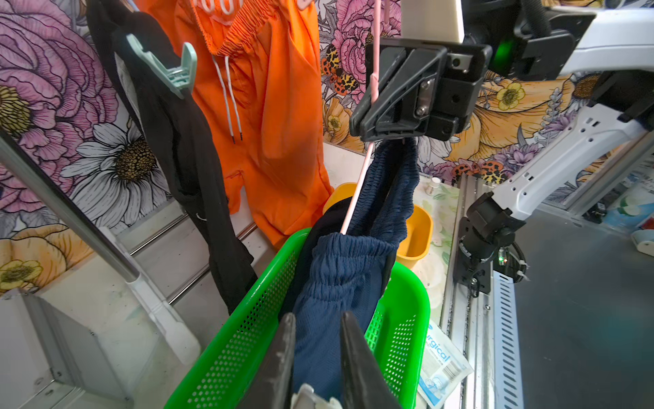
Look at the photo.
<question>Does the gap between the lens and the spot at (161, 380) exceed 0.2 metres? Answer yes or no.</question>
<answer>yes</answer>
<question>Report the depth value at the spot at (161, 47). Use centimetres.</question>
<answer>20.8 centimetres</answer>
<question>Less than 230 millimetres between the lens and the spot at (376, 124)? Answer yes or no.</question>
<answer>yes</answer>
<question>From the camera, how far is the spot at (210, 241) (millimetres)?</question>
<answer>273 millimetres</answer>
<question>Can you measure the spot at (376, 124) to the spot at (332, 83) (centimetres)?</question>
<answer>74.0 centimetres</answer>
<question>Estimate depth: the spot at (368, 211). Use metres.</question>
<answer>0.280 metres</answer>
